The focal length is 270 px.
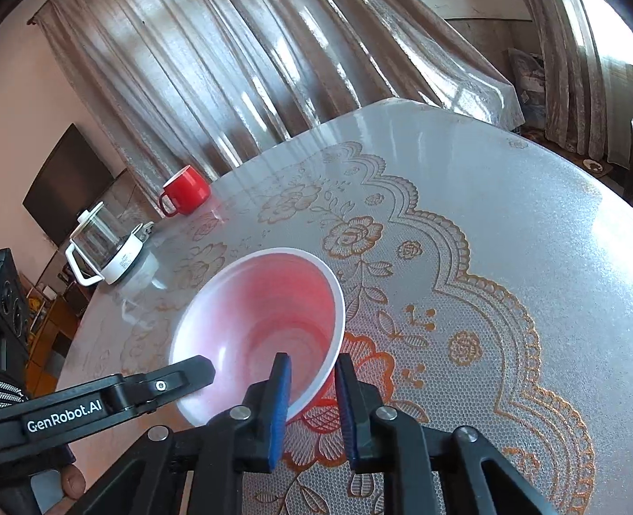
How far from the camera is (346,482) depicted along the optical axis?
0.105 m

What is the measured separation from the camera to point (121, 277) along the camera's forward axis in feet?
1.700

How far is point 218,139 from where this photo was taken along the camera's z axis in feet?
4.912

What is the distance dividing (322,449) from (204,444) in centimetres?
9.4

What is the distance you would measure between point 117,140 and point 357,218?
1.847 metres

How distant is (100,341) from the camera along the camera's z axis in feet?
1.161

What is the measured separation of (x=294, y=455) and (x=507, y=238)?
8.33 inches

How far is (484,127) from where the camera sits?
0.310m

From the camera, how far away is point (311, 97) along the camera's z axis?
144.3 centimetres

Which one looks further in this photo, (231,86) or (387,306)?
(231,86)

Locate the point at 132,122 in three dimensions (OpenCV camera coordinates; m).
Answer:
(-1.155, -0.911, 1.288)

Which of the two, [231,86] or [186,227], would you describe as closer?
[186,227]

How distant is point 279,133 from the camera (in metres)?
1.569

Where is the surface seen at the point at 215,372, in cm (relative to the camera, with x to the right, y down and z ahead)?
(-6.1, 6.7, 14.3)

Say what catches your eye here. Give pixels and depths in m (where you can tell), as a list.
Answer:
- red mug (186, 195): 0.527 m
- tabletop (517, 228): 0.173 m
- glass kettle (111, 254)

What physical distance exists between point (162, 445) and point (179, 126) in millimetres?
1795

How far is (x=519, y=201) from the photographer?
19.0 cm

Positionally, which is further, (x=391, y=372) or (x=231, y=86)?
(x=231, y=86)
